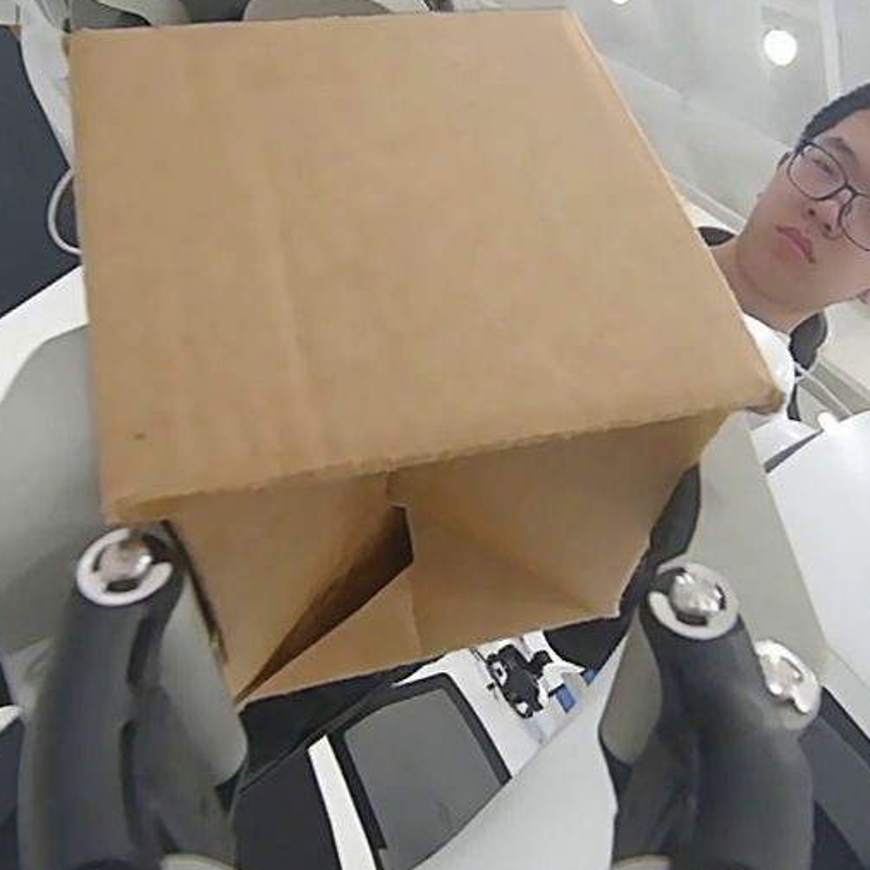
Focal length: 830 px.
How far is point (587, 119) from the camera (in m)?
0.113
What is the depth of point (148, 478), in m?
0.078
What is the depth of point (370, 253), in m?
0.095
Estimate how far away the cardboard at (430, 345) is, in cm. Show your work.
True span: about 7.3 cm
Opposite edges: (92, 371), (743, 322)
Apparent span = sqrt((743 - 92)^2 + (371 - 322)^2) = 653 px
Distance from the camera = focal length * true span / apparent span = 830 * 7.3 / 653 = 9.3 cm
